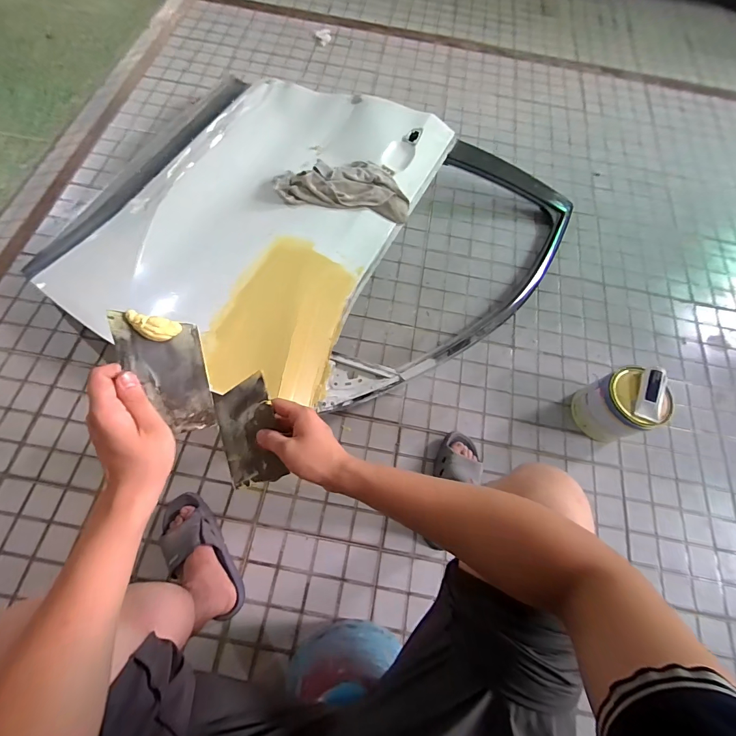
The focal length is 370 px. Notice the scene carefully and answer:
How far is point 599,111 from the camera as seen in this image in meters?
1.792

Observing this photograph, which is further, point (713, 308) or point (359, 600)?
point (713, 308)

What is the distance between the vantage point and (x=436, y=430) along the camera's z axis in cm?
100.6

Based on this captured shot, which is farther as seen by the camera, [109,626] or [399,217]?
[399,217]

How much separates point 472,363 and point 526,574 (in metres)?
0.768

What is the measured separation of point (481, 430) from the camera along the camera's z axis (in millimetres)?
1038

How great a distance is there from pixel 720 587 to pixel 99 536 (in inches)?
58.91

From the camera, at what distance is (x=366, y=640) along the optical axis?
742mm

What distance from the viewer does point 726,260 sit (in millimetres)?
1348

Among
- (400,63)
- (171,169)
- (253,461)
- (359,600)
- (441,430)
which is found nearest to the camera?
(253,461)

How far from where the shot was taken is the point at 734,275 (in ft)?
4.534

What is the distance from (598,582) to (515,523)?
7.7cm

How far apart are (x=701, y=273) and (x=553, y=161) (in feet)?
2.305

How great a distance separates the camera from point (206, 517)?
86.4cm

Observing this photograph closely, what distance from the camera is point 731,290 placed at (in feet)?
4.573

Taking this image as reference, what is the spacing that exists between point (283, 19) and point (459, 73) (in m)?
0.912

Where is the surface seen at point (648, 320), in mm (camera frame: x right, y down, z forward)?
(961, -162, 1256)

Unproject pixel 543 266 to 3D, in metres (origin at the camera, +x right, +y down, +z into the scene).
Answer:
(0.616, -0.355, 1.286)

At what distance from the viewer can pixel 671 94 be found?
1858mm

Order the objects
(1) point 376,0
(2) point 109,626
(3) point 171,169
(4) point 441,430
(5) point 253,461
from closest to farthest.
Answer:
(2) point 109,626 → (5) point 253,461 → (4) point 441,430 → (3) point 171,169 → (1) point 376,0

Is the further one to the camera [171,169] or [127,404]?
[171,169]

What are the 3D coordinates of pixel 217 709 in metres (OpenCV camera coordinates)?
(-0.174, 0.394, 0.423)

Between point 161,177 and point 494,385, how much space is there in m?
1.255
